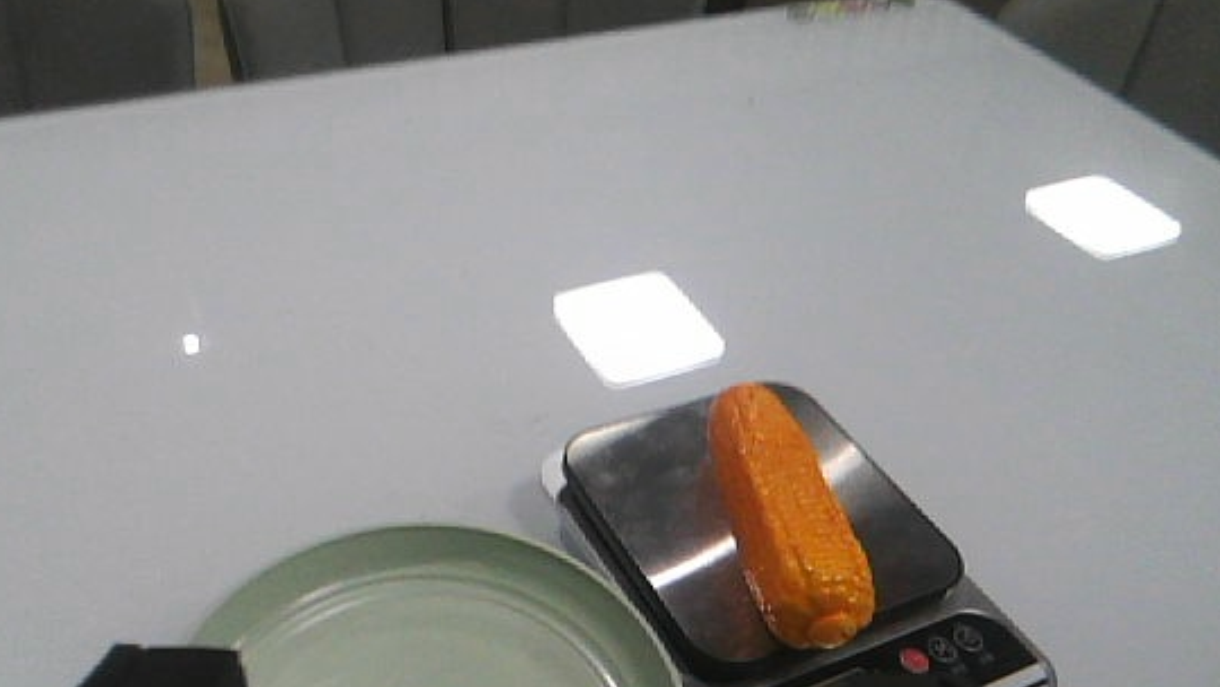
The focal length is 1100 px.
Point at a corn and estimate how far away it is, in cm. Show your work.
Pixel: (803, 554)
Opposite edges: (736, 538), (832, 494)
Apparent size = sqrt((832 - 736)**2 + (538 - 494)**2) = 106 px
Real size ~ 4.1 cm
Depth = focal length * real size / apparent size = 1100 * 4.1 / 106 = 42.5 cm
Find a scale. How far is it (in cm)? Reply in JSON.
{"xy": [631, 487], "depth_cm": 48.3}
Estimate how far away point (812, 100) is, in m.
0.85
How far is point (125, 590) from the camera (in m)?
0.47
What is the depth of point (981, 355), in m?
0.64
